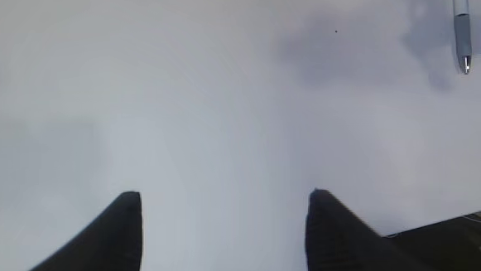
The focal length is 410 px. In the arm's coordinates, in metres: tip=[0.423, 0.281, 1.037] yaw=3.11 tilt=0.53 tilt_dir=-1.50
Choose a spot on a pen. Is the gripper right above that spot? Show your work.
Pen: pixel (459, 2)
Going straight down, the gripper lands at: (236, 192)
Error right in the picture ≈ 0.207 m
Error up in the picture ≈ 0.179 m
Picture right, in the arm's axes = (cos(yaw), sin(yaw)) = (cos(3.11), sin(3.11)) = (-1.000, 0.032)
Picture up, in the arm's axes = (-sin(yaw), cos(yaw)) = (-0.032, -1.000)
Move = error right * picture right + error up * picture up = 0.207 * (-1.000, 0.032) + 0.179 * (-0.032, -1.000) = (-0.213, -0.172) m
New position = tip + move = (0.423, 0.281) + (-0.213, -0.172) = (0.210, 0.109) m
Length of the move = sqrt((-0.213)^2 + (-0.172)^2) = 0.274 m
Lined up (within 0.02 m)? 0.274 >= 0.02, so no
